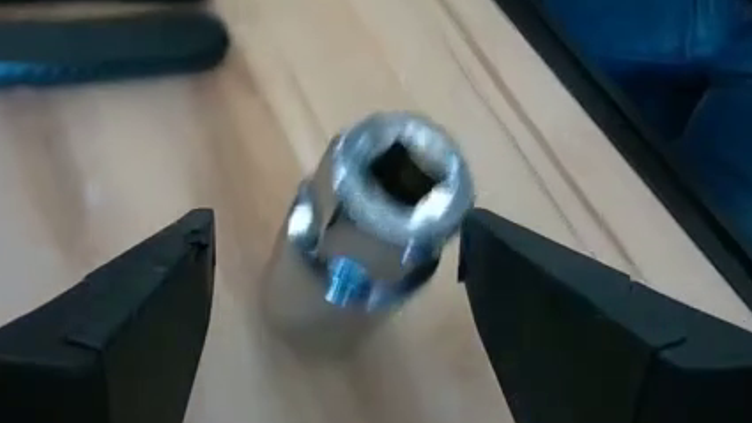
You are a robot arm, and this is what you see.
### Given the wrist camera frame, should the end effector be moved up or down to point directly at the silver socket?
up

### the depth at the silver socket in cm?
8.7

### Give the horizontal offset in the image from the fingertips to the silver socket. Give it in cm. Positive means left.
-0.3

